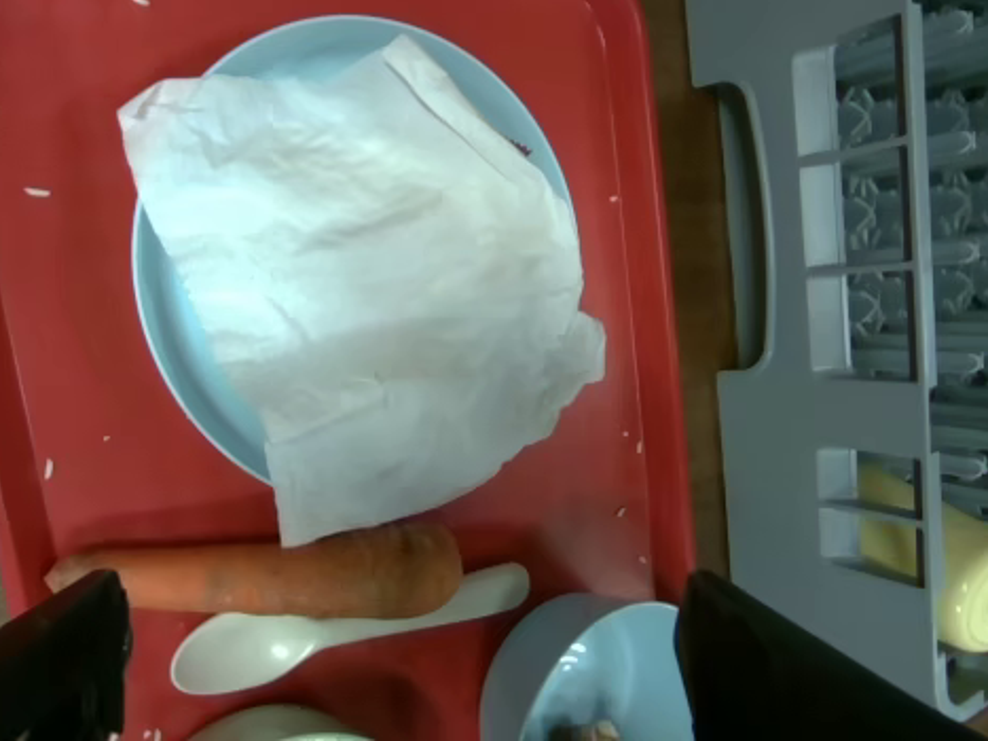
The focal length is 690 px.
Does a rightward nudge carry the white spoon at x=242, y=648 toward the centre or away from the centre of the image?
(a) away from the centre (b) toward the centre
b
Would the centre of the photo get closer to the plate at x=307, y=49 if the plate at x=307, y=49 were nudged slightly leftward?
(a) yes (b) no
b
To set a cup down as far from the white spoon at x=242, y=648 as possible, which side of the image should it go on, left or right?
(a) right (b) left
a
